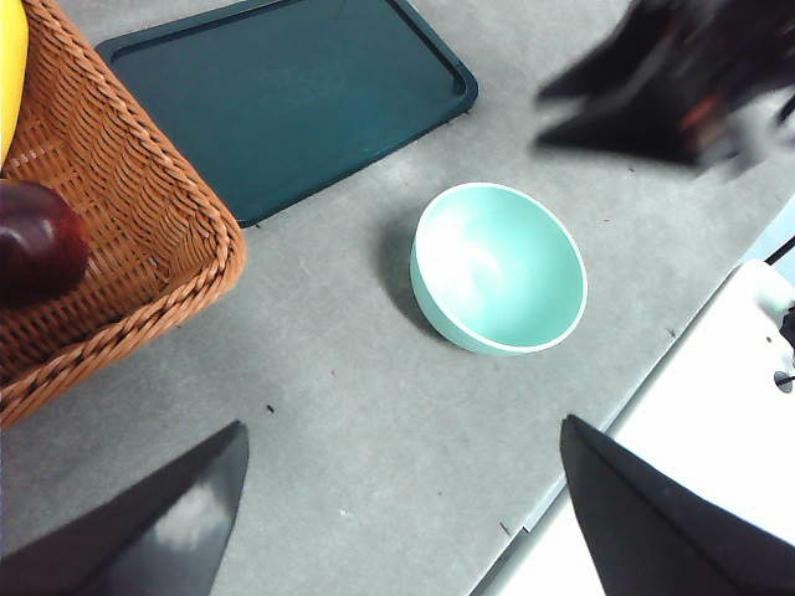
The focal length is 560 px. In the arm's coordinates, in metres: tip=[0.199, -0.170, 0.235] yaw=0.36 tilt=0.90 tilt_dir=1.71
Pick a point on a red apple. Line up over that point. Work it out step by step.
Red apple: at (42, 235)
Where the gripper would land: (300, 544)
Offset right in the picture ≈ -0.137 m
Offset up in the picture ≈ 0.118 m
Picture right, in the arm's axes = (cos(yaw), sin(yaw)) = (cos(0.36), sin(0.36)) = (0.936, 0.352)
Picture up, in the arm's axes = (-sin(yaw), cos(yaw)) = (-0.352, 0.936)
Move = offset right × picture right + offset up × picture up = -0.137 × (0.936, 0.352) + 0.118 × (-0.352, 0.936) = (-0.170, 0.062) m
Target = tip + move = (0.199, -0.170) + (-0.170, 0.062) = (0.029, -0.108) m
Length of the move = √((-0.170)² + 0.062²) = 0.181 m
Already lined up (within 0.02 m)? 0.181 ≥ 0.02, so no
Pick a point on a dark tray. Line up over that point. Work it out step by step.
Dark tray: at (282, 96)
Where the gripper would land: (300, 544)
Offset right in the picture ≈ -0.044 m
Offset up in the picture ≈ 0.302 m
Picture right, in the arm's axes = (cos(yaw), sin(yaw)) = (cos(0.36), sin(0.36)) = (0.936, 0.352)
Picture up, in the arm's axes = (-sin(yaw), cos(yaw)) = (-0.352, 0.936)
Move = offset right × picture right + offset up × picture up = -0.044 × (0.936, 0.352) + 0.302 × (-0.352, 0.936) = (-0.147, 0.267) m
Target = tip + move = (0.199, -0.170) + (-0.147, 0.267) = (0.052, 0.097) m
Length of the move = √((-0.147)² + 0.267²) = 0.305 m
Already lined up (within 0.02 m)? 0.305 ≥ 0.02, so no
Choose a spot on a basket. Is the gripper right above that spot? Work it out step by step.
Basket: at (167, 245)
Where the gripper would land: (300, 544)
Offset right in the picture ≈ -0.093 m
Offset up in the picture ≈ 0.150 m
Picture right, in the arm's axes = (cos(yaw), sin(yaw)) = (cos(0.36), sin(0.36)) = (0.936, 0.352)
Picture up, in the arm's axes = (-sin(yaw), cos(yaw)) = (-0.352, 0.936)
Move = offset right × picture right + offset up × picture up = -0.093 × (0.936, 0.352) + 0.150 × (-0.352, 0.936) = (-0.140, 0.108) m
Target = tip + move = (0.199, -0.170) + (-0.140, 0.108) = (0.059, -0.062) m
Length of the move = √((-0.140)² + 0.108²) = 0.177 m
Lined up (within 0.02 m)? 0.177 ≥ 0.02, so no
